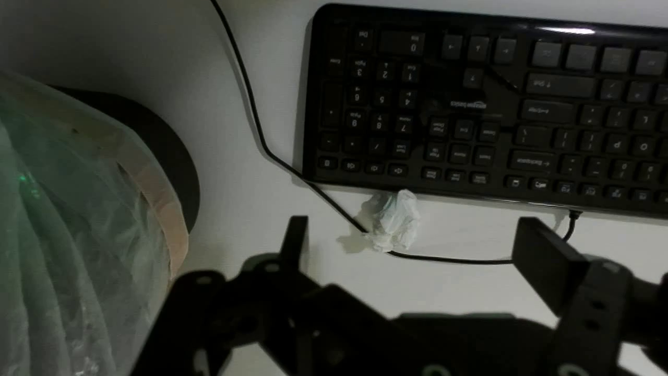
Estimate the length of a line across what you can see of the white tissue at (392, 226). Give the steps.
Physical span ≈ 5.2 cm
Edges: (386, 252), (402, 190)
Apparent span = √((402 - 386)² + (252 - 190)²) = 64 px
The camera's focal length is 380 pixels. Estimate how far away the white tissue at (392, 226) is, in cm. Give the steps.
Depth = focal length · physical span / apparent span = 380 · 5.2 / 64 = 30.9 cm
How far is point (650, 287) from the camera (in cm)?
11.4
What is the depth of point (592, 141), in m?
0.28
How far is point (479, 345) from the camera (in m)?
0.09
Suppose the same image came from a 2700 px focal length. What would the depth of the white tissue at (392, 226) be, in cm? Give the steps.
Depth = focal length · physical span / apparent span = 2700 · 5.2 / 64 = 219.4 cm
